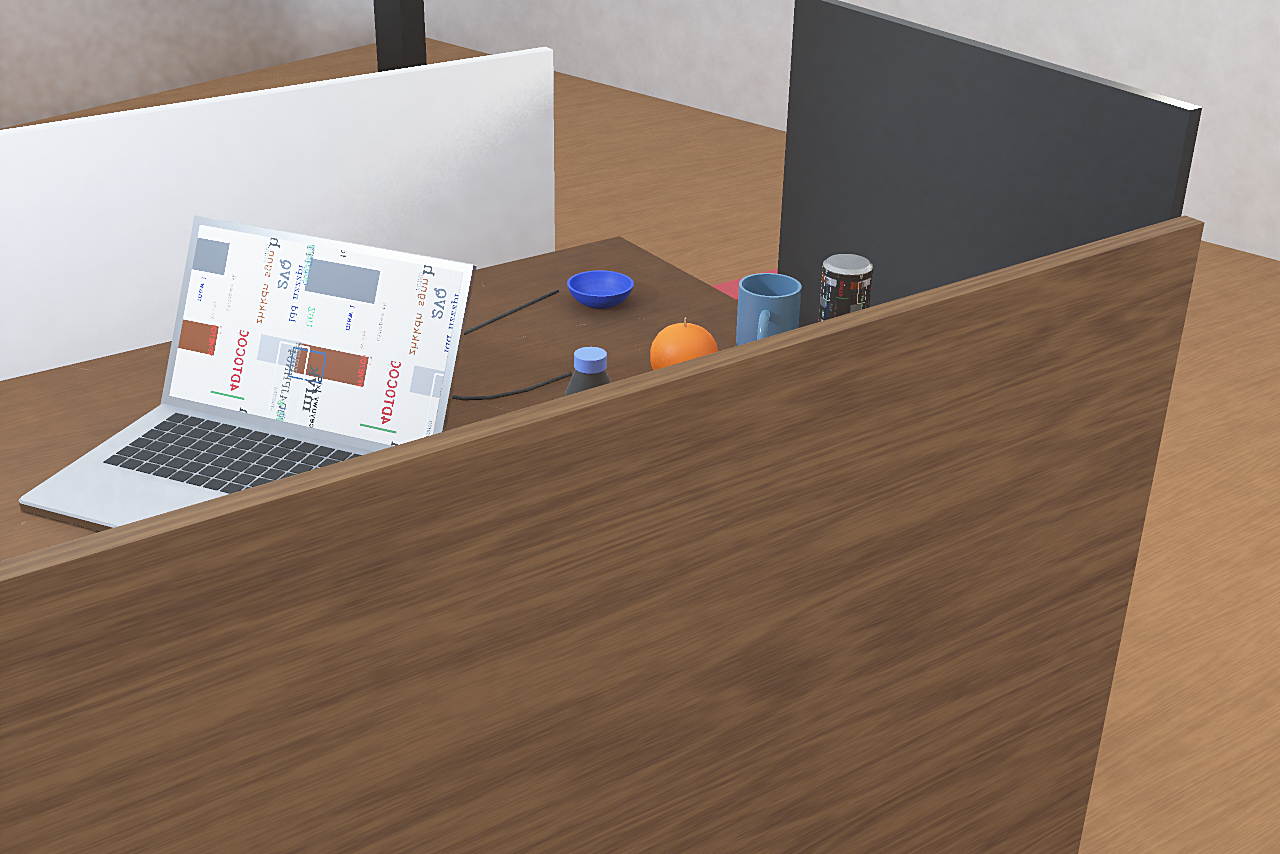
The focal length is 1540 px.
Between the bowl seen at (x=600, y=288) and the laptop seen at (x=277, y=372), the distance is 0.48 m.
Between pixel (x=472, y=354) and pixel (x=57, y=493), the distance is 0.48 m.
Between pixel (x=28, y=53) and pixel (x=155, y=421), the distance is 3.34 m.
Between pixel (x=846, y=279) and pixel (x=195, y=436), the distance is 0.68 m.
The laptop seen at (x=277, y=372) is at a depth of 1.53 m.
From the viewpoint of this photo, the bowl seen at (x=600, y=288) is 1.87 m away.
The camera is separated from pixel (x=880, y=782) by 1.36 m.
